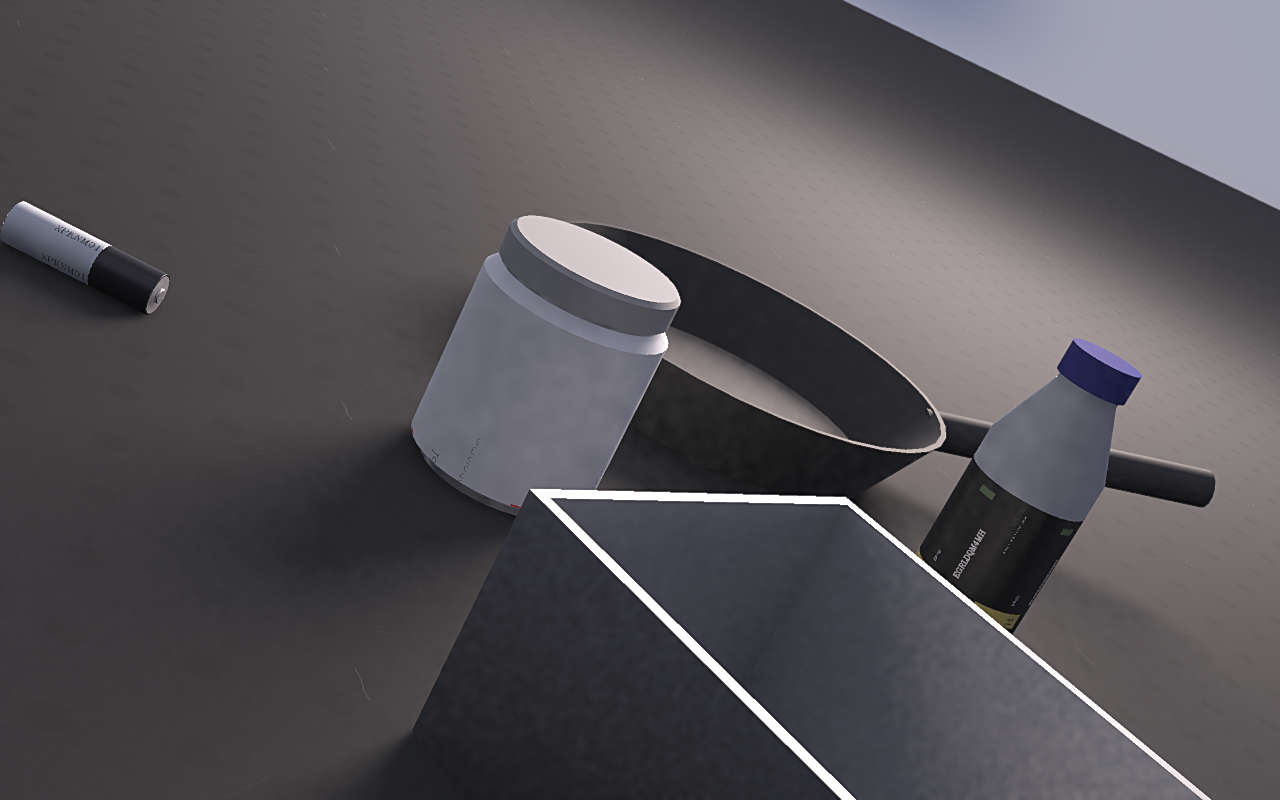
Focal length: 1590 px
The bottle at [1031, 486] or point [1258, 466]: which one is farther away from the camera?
point [1258, 466]

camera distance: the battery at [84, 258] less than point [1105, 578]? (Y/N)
Y.

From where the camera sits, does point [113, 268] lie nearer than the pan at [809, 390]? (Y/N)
Y.

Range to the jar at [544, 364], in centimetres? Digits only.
59.3

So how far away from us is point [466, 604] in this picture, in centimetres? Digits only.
54.3

